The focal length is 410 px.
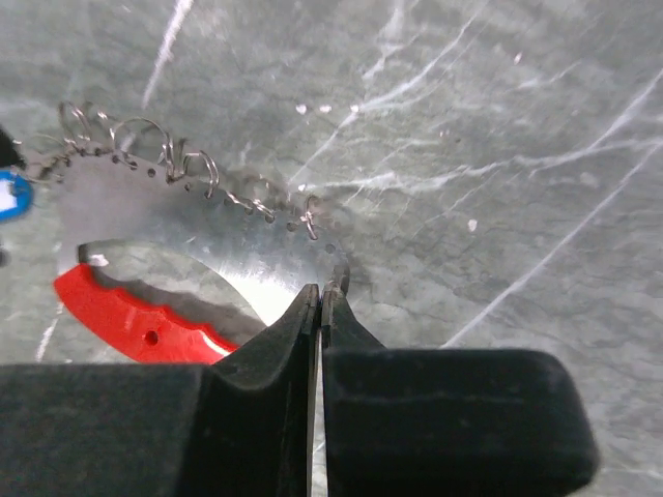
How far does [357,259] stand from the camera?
0.615 feet

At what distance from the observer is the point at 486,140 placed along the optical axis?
0.18 metres

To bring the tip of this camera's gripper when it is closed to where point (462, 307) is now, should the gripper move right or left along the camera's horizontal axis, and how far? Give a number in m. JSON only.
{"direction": "right", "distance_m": 0.060}

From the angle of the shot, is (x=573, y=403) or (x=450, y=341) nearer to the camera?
(x=573, y=403)

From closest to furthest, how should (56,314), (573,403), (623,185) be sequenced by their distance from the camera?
1. (573,403)
2. (623,185)
3. (56,314)

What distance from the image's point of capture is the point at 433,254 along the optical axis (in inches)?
7.30

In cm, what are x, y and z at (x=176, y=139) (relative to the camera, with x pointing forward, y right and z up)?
(18.9, -7.6, 5.0)

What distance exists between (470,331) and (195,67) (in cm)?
17.5

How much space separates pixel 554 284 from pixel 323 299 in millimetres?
115

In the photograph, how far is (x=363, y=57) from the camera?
0.18 m

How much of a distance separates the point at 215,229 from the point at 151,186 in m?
0.04

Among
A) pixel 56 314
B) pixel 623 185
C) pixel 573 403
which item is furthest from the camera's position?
pixel 56 314

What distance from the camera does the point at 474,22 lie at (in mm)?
177

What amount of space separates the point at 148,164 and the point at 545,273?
0.19 metres

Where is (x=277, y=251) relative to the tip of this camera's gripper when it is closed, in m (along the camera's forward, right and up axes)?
(0.038, -0.025, 0.014)

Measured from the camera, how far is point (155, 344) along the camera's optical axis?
18.4cm

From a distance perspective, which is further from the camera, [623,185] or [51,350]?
[51,350]

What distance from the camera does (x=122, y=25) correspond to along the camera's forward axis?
186 mm

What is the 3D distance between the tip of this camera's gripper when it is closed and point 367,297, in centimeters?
4.3

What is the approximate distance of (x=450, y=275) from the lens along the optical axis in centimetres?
18.6

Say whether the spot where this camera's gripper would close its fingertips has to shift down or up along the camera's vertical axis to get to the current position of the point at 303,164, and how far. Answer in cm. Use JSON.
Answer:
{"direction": "up", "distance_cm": 5.4}

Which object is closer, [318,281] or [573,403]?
[573,403]

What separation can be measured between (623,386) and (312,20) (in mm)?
218

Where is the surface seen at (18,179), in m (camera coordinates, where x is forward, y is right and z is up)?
(0.193, -0.154, 0.032)

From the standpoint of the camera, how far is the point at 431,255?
7.30 inches

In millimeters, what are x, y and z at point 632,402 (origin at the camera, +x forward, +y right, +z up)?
(185, 134, -72)

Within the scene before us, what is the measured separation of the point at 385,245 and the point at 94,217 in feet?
0.45
